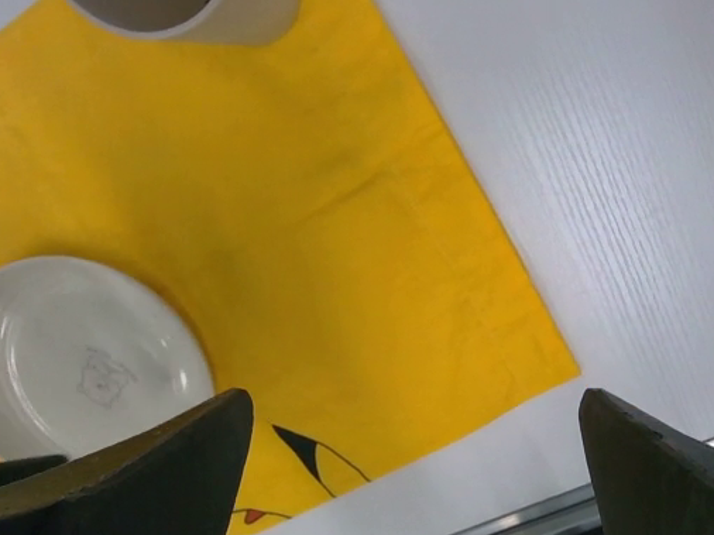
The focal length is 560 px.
Sideways bump of the white cup with the gripper: trailing edge is right or left, camera view? right
Which side of the white cup do I put my fingers on to slide it farther from the gripper, right or left, in the camera view? right
